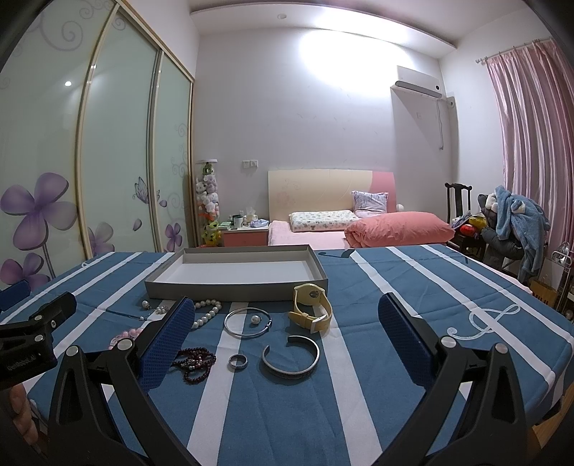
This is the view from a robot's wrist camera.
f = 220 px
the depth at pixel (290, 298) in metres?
0.35 meters

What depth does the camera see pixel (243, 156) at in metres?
2.33 meters

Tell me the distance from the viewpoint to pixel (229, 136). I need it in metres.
2.27 meters

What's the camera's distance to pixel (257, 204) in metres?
2.44 meters

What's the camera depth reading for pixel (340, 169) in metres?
2.39 meters

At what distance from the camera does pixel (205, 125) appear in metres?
2.23 meters

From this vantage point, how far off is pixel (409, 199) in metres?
2.49 meters

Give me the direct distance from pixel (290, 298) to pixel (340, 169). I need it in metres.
2.28 meters

